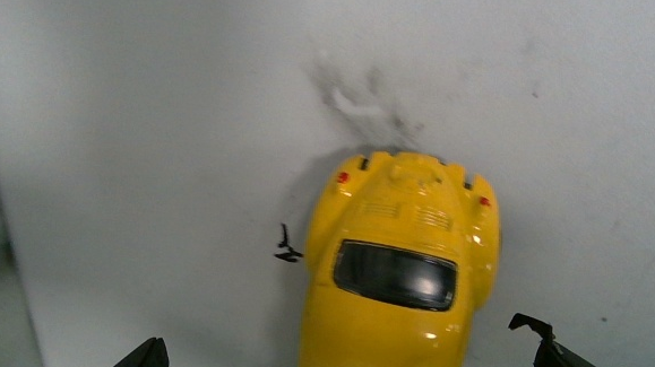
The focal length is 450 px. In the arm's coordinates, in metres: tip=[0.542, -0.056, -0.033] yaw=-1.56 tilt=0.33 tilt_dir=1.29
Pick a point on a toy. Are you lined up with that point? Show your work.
Toy: pixel (403, 244)
Going straight down, the gripper lands at: (340, 340)
Error right in the image ~ 0.010 m
Error up in the image ~ 0.025 m
Image right, in the arm's axes = (cos(yaw), sin(yaw)) = (cos(-1.56), sin(-1.56)) = (0.011, -1.000)
Image up, in the arm's axes = (-sin(yaw), cos(yaw)) = (1.000, 0.011)
Move = error right * image right + error up * image up = 0.010 * (0.011, -1.000) + 0.025 * (1.000, 0.011) = (0.025, -0.010) m
Goal = tip + move = (0.542, -0.056) + (0.025, -0.010) = (0.567, -0.066) m
Length of the move = sqrt(0.025**2 + (-0.010)**2) = 0.027 m
Lined up (within 0.02 m)? 0.027 >= 0.02, so no
